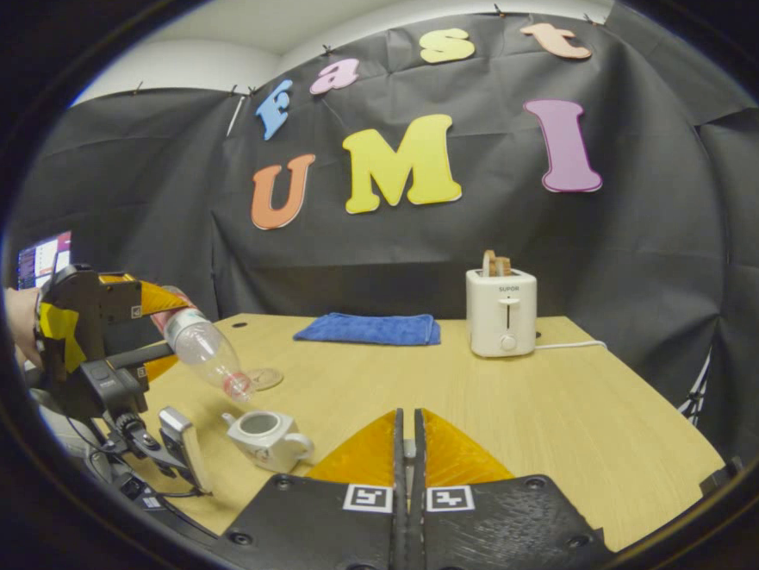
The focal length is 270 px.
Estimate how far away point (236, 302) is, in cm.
103.3
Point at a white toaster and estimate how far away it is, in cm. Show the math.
Pixel: (500, 296)
Edges: (466, 313), (536, 313)
Size in the image = 536 - 466 = 70 px
True size ≈ 12.9 cm
Depth = focal length × true size / size in the image = 270 × 12.9 / 70 = 49.8 cm
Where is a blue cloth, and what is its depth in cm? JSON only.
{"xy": [344, 328], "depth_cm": 67.1}
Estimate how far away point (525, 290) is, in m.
0.450
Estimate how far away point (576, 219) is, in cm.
55.7
